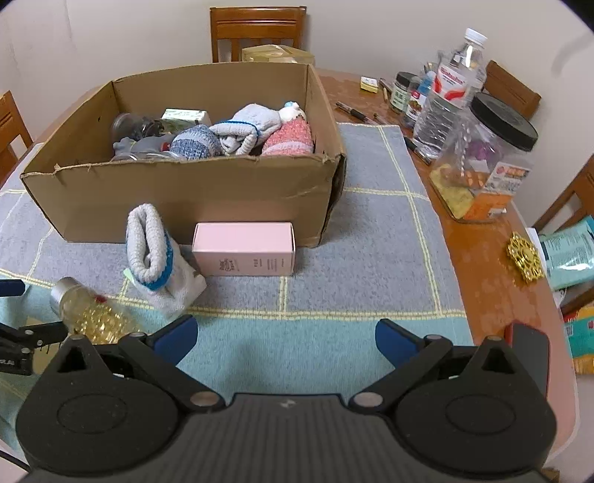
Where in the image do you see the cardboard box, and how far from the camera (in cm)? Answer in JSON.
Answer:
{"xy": [186, 197], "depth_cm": 19.4}

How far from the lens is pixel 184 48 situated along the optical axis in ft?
2.980

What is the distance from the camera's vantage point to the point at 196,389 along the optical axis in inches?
2.37

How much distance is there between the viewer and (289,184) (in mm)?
189

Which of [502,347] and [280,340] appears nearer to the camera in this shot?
[502,347]

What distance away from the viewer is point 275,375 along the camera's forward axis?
0.635 feet

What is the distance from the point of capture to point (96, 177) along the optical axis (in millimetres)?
167

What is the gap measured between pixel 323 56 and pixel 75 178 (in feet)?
3.905

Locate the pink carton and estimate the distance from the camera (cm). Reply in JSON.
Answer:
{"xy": [244, 248], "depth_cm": 21.1}

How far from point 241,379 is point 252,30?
1187 mm

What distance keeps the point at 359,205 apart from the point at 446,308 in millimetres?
145

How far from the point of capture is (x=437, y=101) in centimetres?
30.7

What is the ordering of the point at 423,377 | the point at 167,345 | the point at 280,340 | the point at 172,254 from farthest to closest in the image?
the point at 280,340 > the point at 172,254 > the point at 167,345 > the point at 423,377

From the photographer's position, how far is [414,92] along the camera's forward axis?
369 millimetres

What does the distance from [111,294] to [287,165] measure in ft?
0.643

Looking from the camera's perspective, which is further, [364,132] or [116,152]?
[364,132]

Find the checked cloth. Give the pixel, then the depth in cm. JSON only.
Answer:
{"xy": [356, 260], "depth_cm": 25.5}

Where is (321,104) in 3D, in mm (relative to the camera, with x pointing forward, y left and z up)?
(238, -33, 145)

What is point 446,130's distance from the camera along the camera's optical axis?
0.328 meters

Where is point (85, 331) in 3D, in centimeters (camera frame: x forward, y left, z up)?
(16.1, 15.1, -5.7)
